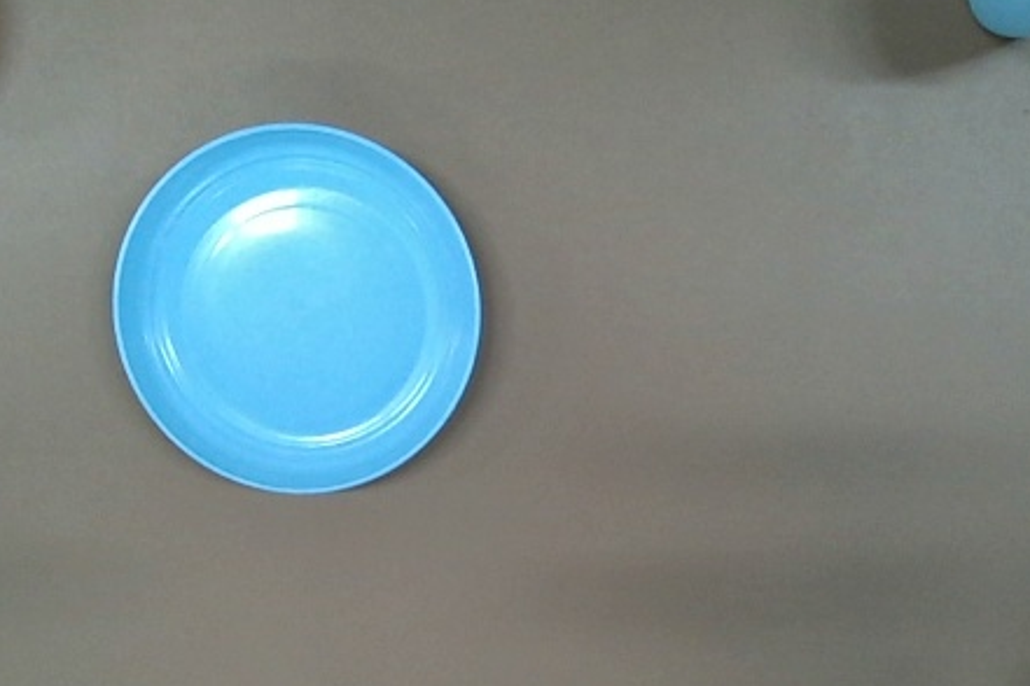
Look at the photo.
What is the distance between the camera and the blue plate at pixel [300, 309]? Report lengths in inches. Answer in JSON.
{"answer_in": 19.9}
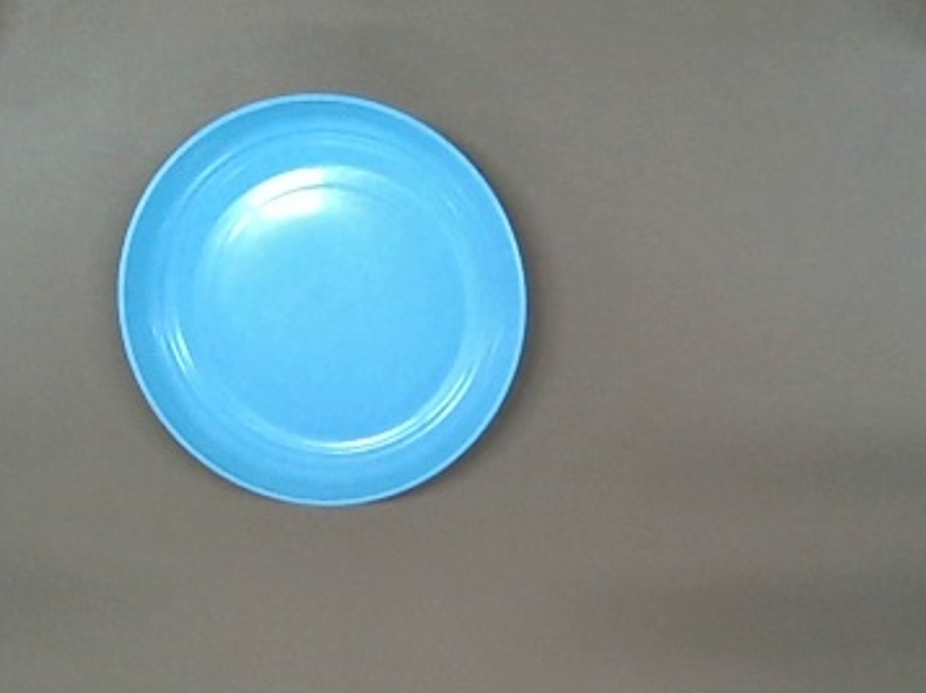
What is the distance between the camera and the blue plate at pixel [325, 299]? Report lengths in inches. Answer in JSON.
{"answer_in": 19.9}
